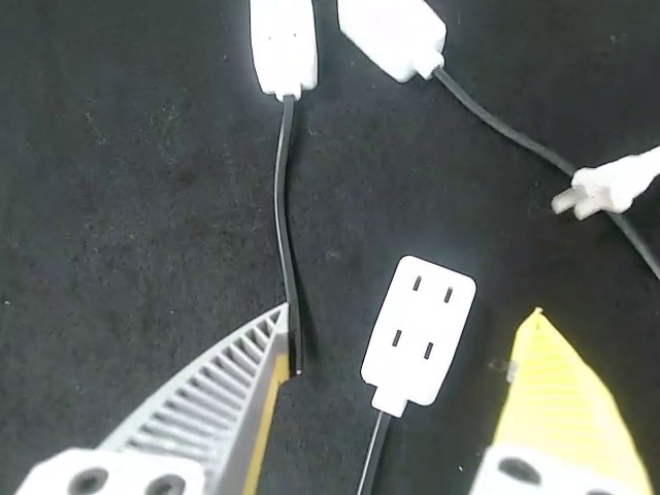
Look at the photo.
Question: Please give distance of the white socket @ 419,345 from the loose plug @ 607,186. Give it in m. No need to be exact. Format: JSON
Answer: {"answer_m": 0.09}

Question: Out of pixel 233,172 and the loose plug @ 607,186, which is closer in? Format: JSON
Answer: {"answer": "loose plug @ 607,186"}

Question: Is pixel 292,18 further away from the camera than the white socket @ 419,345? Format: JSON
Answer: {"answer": true}

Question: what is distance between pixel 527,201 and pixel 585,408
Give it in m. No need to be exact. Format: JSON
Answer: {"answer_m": 0.12}

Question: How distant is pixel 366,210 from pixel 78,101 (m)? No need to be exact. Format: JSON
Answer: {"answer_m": 0.15}

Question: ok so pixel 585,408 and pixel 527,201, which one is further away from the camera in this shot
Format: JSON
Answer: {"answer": "pixel 527,201"}

